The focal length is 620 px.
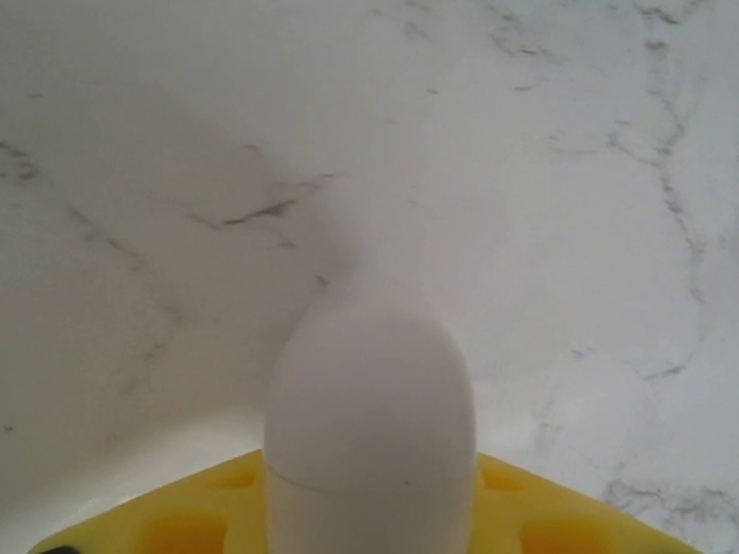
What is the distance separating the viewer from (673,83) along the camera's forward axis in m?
0.15

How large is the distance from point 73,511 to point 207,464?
0.02m

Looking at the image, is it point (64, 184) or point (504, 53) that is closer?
point (64, 184)

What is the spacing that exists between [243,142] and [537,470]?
0.347 feet

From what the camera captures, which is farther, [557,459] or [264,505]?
[557,459]

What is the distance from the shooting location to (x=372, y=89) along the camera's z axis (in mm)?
109

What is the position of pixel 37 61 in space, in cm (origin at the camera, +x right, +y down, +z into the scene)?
(-4.4, -2.9, 8.2)

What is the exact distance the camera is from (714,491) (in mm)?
199

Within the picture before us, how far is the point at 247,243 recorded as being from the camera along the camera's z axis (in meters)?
0.10

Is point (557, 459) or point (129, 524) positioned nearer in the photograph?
point (129, 524)

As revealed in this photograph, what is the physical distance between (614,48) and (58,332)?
0.13 m

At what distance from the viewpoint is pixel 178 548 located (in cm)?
6.8

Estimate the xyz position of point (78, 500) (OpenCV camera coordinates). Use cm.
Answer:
(-4.5, 3.5, 9.4)

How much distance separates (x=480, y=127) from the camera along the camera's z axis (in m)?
0.12

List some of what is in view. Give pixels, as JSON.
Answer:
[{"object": "white case", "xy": [369, 392]}]

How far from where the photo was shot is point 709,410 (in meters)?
0.19

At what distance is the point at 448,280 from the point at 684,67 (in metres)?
0.09

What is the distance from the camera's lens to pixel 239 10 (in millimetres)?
95
